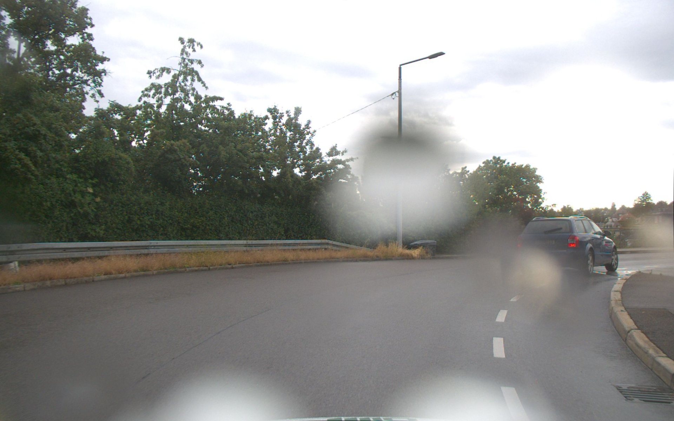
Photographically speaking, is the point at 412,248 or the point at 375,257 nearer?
the point at 375,257

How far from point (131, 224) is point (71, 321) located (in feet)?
33.1

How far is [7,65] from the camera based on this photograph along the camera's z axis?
18.0 metres

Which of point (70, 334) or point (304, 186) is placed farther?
point (304, 186)

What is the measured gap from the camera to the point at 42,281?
1060 cm

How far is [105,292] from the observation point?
10199 mm

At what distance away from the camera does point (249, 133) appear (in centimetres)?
2282

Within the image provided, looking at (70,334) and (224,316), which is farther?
(224,316)

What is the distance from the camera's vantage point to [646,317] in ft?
23.4

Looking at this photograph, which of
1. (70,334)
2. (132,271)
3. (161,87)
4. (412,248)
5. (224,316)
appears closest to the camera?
(70,334)

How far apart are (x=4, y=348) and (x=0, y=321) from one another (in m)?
1.80

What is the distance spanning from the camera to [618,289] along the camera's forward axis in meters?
9.56

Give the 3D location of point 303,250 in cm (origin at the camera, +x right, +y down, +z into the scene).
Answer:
(-139, 147, 2027)

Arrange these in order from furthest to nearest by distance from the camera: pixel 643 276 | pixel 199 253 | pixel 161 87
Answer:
pixel 161 87, pixel 199 253, pixel 643 276

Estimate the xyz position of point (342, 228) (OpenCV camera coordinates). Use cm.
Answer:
(-1, 98, 2710)

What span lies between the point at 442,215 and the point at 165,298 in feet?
72.5

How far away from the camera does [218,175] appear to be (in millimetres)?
24835

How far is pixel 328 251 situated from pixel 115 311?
12952mm

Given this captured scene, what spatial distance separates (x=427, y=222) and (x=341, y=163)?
6.40 m

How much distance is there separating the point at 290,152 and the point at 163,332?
56.9 feet

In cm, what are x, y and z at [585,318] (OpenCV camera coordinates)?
(346, 152, 809)

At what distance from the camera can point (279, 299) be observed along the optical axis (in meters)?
9.87

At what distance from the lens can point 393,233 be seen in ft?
92.6
